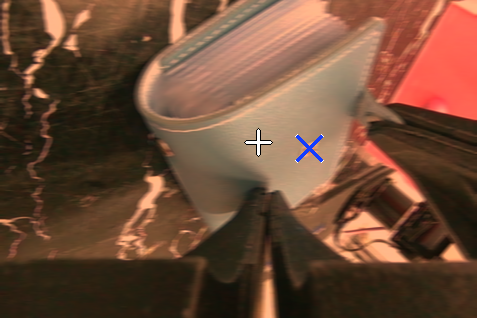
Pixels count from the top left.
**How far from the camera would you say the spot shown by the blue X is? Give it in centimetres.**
Looks like 14.4 cm.

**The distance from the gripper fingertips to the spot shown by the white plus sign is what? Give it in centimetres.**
Looks like 4.4 cm.

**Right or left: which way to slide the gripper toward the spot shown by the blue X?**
From what I can see, right.

